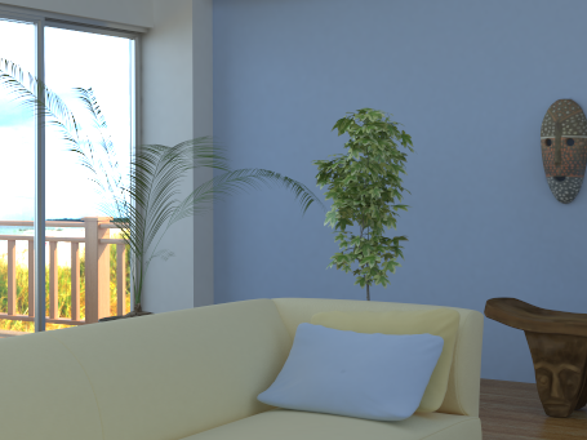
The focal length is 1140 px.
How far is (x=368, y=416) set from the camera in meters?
3.42

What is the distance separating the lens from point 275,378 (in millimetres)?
3827

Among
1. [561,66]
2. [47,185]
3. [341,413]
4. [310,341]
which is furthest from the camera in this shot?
[47,185]

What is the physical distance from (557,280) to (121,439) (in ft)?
10.7

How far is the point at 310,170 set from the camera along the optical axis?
6.68 metres

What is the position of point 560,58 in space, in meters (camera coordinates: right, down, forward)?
(1.38, -0.83, 5.83)

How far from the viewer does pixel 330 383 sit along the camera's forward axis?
354 cm

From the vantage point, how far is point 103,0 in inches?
261

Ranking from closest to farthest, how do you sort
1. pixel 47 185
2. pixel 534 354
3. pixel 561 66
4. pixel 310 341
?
pixel 310 341, pixel 534 354, pixel 561 66, pixel 47 185

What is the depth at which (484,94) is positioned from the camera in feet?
19.9

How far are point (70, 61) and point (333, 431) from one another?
390 cm

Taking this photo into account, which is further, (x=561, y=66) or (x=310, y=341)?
(x=561, y=66)

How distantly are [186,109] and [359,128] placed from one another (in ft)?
6.97

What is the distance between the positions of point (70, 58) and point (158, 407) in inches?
146

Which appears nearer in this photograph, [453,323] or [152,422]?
[152,422]

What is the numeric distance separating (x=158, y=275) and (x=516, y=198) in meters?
2.32

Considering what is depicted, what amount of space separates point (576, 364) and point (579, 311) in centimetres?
79

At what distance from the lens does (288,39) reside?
6725 mm

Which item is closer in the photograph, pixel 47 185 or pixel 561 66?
pixel 561 66

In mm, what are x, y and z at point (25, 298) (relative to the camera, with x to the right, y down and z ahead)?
(-1455, 425, 6281)

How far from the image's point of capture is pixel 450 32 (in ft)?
20.2

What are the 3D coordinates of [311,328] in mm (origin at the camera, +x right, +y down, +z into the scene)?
(61, 359, 3821)

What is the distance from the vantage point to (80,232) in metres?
6.70
